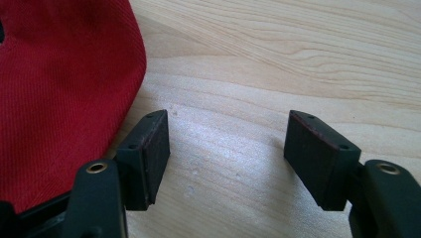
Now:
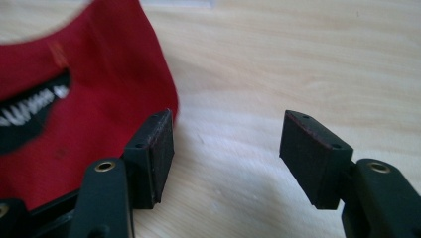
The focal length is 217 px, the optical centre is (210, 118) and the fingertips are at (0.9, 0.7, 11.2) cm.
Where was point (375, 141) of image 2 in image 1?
[369, 115]
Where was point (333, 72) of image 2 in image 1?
[323, 41]
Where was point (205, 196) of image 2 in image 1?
[177, 177]
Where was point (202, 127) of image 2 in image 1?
[175, 96]
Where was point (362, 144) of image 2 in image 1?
[356, 118]
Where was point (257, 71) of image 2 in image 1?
[241, 37]
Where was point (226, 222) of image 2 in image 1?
[203, 207]
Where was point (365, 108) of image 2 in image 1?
[358, 80]
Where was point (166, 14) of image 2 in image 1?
out of view
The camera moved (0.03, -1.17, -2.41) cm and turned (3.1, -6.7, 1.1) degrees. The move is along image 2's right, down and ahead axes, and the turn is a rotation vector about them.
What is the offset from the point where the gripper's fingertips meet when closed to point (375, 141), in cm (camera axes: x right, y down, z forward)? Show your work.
Same point in image 1: (369, 115)
Lens distortion: small
Corrected for the turn = (369, 115) rotated by (-3.1, 6.7, -1.1) degrees = (412, 123)
Disparity in x = 412 - 375 = 37 px
Pixels from centre = 412 - 210 = 202 px
Depth = (focal length * move right - pixels from centre * move ahead) / disparity = (217 * 0.03 - 202 * (-2.41)) / 37 = (6.51 - (-486.82)) / 37 = 493.33 / 37 = 13.3 cm
Right of the camera ~ 10.3 cm
Down from the camera ~ 1.4 cm
Offset = (right, down, depth) - fingertips = (10.3, 1.4, 13.3) - (0.9, 0.7, 11.2) = (9.4, 0.7, 2.1) cm
Between the fingers? no
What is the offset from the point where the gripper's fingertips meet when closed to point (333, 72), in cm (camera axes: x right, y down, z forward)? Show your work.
Same point in image 1: (323, 41)
Lens distortion: small
Corrected for the turn = (323, 41) rotated by (-3.1, 6.7, -1.1) degrees = (353, 47)
Disparity in y = 47 - 72 = -25 px
Pixels from centre = 47 - 118 = -71 px
Depth = (focal length * move down - pixels from centre * move ahead) / disparity = (217 * (-1.17) - (-71) * (-2.41)) / (-25) = (-253.89 - 171.11) / (-25) = -425 / (-25) = 17.0 cm
Right of the camera = (x - centre x) * depth / focal length = (333 - 210) * 17.0 / 217 = 9.6 cm
Down from the camera = (y - centre y) * depth / focal length = (72 - 118) * 17.0 / 217 = -3.6 cm
Offset = (right, down, depth) - fingertips = (9.6, -3.6, 17.0) - (0.9, 0.7, 11.2) = (8.7, -4.3, 5.8) cm
Between the fingers? no
